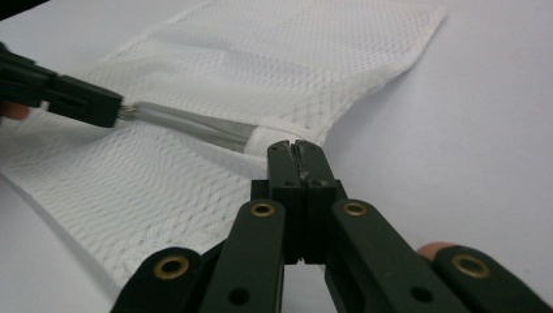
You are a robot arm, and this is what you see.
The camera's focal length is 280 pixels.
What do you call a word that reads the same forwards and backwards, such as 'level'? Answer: A word that reads the same in both directions is called a palindrome.
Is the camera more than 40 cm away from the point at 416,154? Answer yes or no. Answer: no
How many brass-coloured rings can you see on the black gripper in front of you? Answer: Four rings
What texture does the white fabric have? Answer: A mesh with tiny holes
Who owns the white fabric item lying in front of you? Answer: I can't tell from the photo who owns the white fabric item.
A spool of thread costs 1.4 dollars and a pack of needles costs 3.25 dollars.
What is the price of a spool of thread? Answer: A spool of thread costs 1.4 dollars.
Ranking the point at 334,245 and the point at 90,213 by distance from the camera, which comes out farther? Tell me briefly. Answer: The point at 90,213 is further.
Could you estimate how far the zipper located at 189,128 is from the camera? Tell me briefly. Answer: It's 21.4 cm away.
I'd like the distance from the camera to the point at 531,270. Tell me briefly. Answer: About 12.9 cm.
